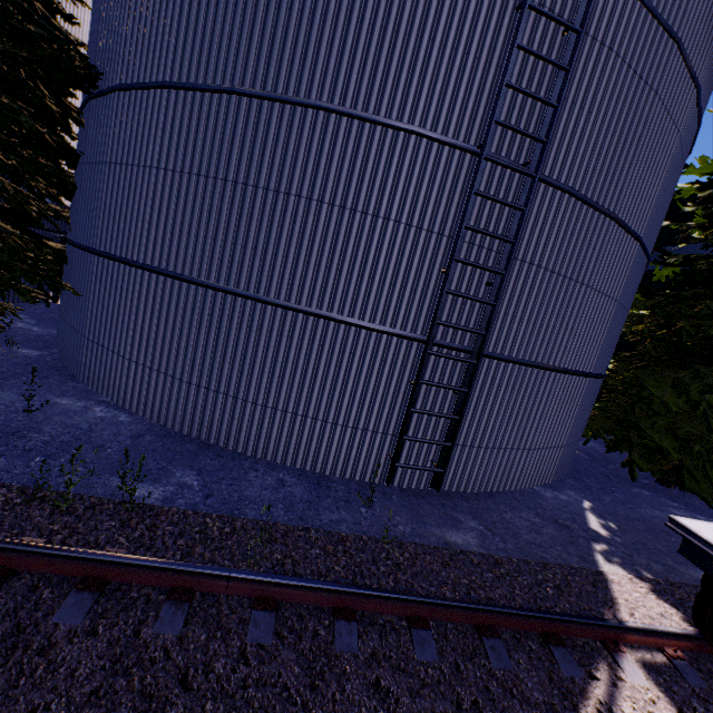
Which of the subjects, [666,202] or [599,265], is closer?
[599,265]

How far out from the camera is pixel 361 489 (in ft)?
20.6

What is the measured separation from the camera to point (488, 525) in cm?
617

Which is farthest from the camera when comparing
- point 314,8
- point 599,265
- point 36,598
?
point 599,265

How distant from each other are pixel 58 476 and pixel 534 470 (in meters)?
8.69

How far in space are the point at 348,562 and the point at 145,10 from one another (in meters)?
9.54

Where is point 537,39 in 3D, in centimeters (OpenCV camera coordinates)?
(278, -486, 547)

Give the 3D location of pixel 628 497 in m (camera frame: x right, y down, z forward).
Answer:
(6.97, 3.60, 9.12)

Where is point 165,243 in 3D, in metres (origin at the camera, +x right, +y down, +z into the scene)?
(-3.43, -2.03, 6.39)

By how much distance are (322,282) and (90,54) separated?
7954 millimetres

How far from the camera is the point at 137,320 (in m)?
6.75

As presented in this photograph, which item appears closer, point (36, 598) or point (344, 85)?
point (36, 598)

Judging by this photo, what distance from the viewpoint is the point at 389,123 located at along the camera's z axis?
546 centimetres

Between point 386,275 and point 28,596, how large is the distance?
549 centimetres

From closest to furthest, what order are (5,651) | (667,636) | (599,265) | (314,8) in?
1. (5,651)
2. (667,636)
3. (314,8)
4. (599,265)

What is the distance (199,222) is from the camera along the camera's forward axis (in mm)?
6113

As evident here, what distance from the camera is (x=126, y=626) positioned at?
9.69ft

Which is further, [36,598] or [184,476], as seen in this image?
[184,476]

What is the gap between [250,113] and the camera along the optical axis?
5.70 meters

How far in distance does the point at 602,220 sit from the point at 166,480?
28.8ft

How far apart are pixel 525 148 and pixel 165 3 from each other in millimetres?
6539

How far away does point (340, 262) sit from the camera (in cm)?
586

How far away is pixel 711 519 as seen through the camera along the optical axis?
9.03 m
